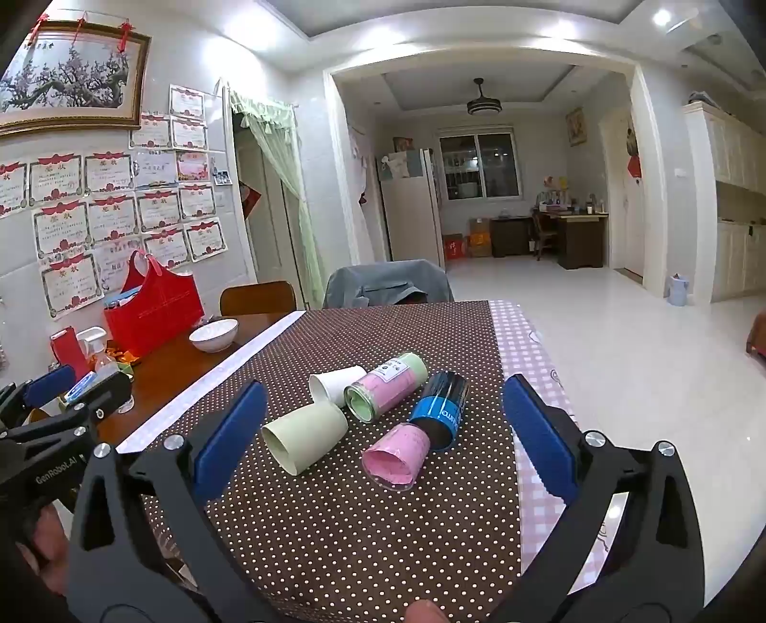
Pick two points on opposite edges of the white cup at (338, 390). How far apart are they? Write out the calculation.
Physical size ≈ 6.0 cm
Endpoints: (335, 370), (342, 406)
Size in pixels = √((342 - 335)² + (406 - 370)²) = 37 px
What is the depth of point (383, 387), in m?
0.43
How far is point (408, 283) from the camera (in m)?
1.15
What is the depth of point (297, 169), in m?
2.33
